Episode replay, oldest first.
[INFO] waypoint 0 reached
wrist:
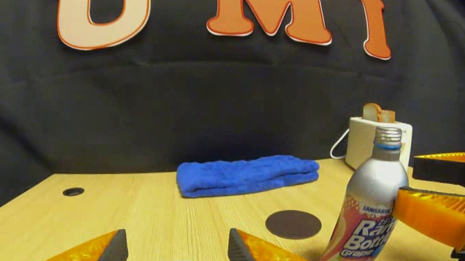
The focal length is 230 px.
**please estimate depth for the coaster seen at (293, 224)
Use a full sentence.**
The coaster seen at (293, 224) sits 13.7 inches from the camera.

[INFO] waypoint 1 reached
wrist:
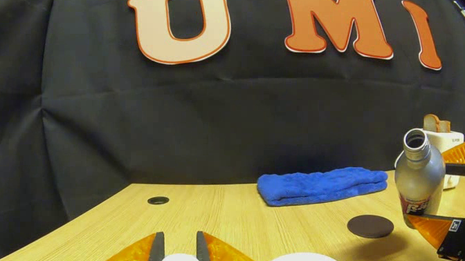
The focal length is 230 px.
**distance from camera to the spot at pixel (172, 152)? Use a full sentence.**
From the viewpoint of this photo, the spot at pixel (172, 152) is 26.6 inches away.

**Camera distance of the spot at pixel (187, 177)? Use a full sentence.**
The scene depth at the spot at pixel (187, 177) is 27.4 inches.

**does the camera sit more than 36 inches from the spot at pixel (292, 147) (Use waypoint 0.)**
no

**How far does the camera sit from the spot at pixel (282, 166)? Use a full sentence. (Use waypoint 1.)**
The distance between the lens and the spot at pixel (282, 166) is 26.3 inches.

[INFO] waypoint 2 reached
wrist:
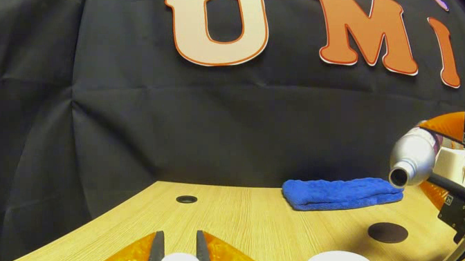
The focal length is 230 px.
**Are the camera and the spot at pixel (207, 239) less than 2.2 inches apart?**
no

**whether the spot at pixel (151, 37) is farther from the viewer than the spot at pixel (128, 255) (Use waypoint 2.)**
yes

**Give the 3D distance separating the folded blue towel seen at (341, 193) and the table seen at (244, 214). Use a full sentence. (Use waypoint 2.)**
Between the folded blue towel seen at (341, 193) and the table seen at (244, 214), the distance is 11.4 inches.

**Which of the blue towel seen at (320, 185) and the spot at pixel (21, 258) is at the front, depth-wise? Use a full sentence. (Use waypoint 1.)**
In the comparison between the blue towel seen at (320, 185) and the spot at pixel (21, 258), the closer to the camera is the spot at pixel (21, 258).

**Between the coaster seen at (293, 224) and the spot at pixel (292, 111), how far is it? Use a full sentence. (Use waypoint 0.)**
In the real scene, the spot at pixel (292, 111) and the coaster seen at (293, 224) are separated by 14.9 inches, point to point.

